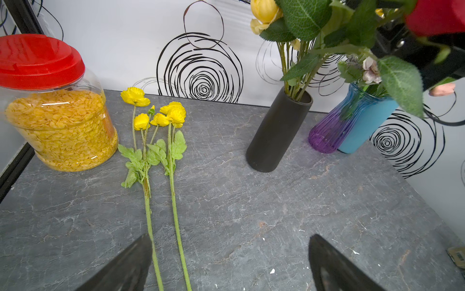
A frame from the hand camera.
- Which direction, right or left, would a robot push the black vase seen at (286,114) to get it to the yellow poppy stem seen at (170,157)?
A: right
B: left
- B
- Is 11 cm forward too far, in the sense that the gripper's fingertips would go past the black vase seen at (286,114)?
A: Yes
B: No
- B
